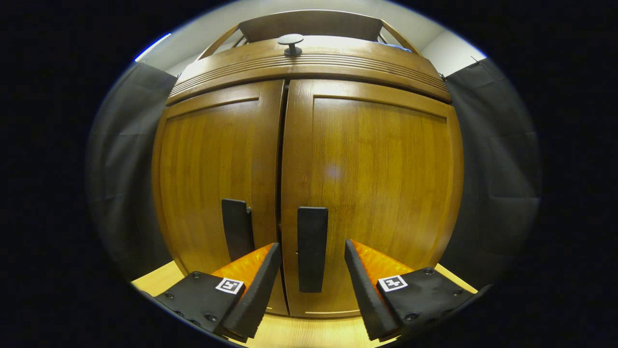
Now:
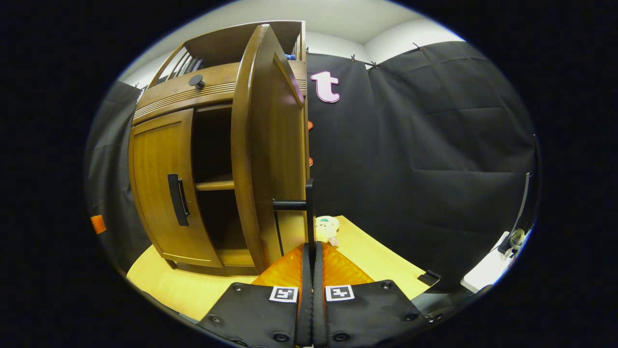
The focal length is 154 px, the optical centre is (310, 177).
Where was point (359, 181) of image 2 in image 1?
hidden
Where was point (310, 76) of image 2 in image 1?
hidden
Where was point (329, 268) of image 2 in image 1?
on the gripper
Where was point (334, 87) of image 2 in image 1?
hidden
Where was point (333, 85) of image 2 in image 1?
hidden
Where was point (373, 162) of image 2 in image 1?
hidden
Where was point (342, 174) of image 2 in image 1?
hidden
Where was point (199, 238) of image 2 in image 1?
hidden
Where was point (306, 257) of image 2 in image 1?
on the gripper
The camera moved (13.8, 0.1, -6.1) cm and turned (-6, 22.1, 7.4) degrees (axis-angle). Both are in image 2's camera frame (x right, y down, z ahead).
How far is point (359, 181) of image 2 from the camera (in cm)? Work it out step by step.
Same point in image 1: hidden, so can't triangulate
Depth ≈ 102.8 cm
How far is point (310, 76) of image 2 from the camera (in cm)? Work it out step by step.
Same point in image 1: hidden, so can't triangulate
Depth ≈ 82.2 cm
